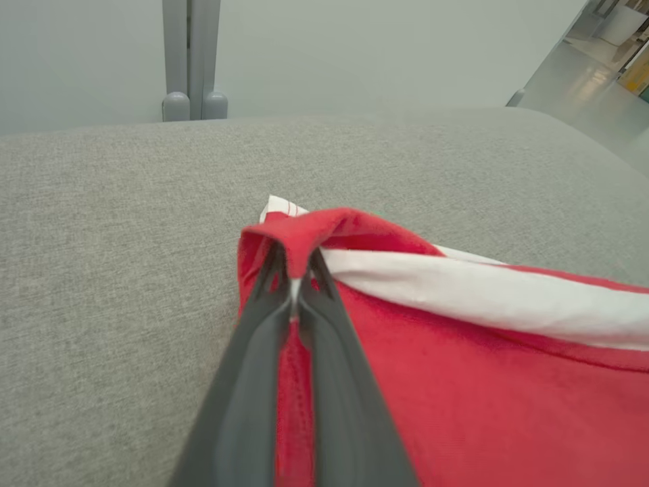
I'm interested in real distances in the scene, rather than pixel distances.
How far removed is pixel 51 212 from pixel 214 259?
0.09 m

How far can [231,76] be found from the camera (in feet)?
1.67

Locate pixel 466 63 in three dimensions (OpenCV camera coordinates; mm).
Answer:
(329, -419, 784)

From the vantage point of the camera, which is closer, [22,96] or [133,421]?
[133,421]

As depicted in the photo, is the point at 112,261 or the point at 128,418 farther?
the point at 112,261

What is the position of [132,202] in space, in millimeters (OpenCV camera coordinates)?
(-107, -23, 172)

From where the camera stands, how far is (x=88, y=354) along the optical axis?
0.12 m

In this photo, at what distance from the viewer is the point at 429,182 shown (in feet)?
0.89

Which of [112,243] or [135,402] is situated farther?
[112,243]

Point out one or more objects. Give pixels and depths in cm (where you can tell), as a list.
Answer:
- grey post [196,61]: 46.2 cm
- garment [493,379]

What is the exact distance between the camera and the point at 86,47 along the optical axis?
367 millimetres

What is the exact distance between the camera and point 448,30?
2.221 feet

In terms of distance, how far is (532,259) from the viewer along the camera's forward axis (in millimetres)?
244

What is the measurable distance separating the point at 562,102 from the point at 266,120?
2.38m

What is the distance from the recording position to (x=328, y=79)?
24.15 inches

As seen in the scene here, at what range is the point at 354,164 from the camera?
26.0cm

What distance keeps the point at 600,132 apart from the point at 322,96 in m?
1.94

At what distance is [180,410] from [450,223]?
0.20m
